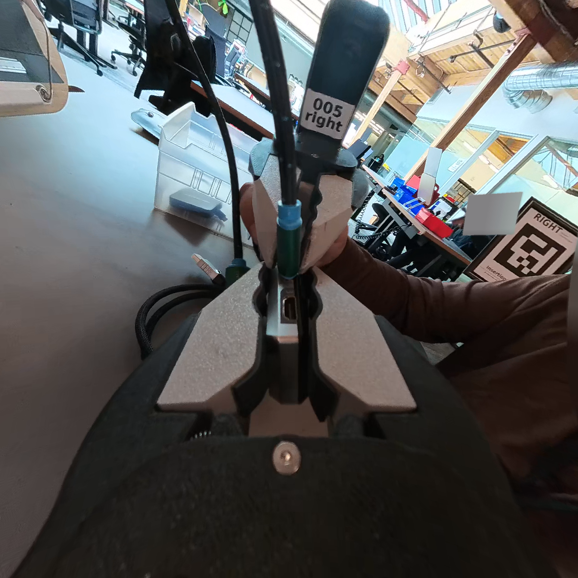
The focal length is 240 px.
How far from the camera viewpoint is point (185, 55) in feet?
5.153

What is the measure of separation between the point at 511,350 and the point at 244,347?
426 mm

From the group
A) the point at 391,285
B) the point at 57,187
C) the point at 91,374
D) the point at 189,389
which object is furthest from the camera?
the point at 391,285

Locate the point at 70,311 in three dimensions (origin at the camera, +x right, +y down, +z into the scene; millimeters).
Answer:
(-165, 17, 184)

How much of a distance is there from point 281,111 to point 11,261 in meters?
0.240

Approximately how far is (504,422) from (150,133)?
73.4 centimetres

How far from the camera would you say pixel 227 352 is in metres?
0.078

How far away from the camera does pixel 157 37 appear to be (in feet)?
4.893

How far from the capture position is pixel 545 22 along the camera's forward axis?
9.596 ft

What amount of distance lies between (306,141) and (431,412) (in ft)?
0.689

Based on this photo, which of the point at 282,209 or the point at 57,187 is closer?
the point at 282,209

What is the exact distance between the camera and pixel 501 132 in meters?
4.198

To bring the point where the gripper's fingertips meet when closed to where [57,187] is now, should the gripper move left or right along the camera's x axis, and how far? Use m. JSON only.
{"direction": "left", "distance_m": 0.252}

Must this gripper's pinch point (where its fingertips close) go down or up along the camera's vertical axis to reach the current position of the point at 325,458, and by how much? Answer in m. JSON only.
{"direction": "down", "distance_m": 0.050}

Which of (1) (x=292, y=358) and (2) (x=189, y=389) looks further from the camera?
(1) (x=292, y=358)

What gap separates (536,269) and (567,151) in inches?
180.60

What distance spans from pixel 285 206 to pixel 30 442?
0.181 m

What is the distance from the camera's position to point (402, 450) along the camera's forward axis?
52 mm

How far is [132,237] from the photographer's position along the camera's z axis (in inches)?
10.58

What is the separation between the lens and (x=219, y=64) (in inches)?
105.71

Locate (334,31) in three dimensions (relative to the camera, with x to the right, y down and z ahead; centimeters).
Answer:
(2.9, -16.4, 15.4)

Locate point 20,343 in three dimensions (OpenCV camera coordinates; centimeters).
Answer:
(-17.2, 3.5, 15.5)

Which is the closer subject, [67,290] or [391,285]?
[67,290]

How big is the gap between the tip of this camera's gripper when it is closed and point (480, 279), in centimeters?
98.5

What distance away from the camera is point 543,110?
365.4cm

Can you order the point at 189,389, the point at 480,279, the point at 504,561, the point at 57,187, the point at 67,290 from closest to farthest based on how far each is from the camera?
the point at 504,561
the point at 189,389
the point at 67,290
the point at 57,187
the point at 480,279

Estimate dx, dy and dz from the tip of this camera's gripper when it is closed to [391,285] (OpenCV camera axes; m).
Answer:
(0.162, 0.010, 0.230)
